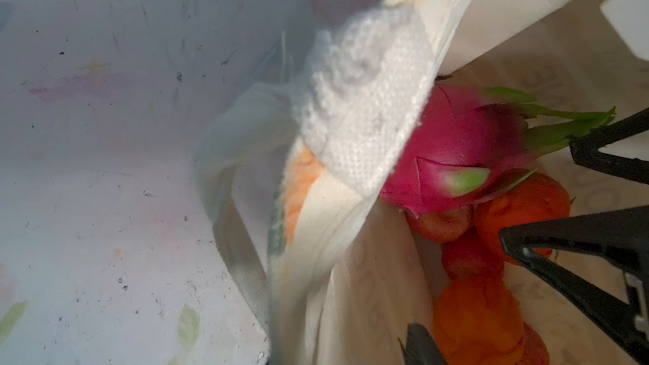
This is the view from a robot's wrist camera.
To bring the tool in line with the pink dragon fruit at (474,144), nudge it right.
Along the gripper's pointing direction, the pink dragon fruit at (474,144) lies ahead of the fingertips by ten centimetres.
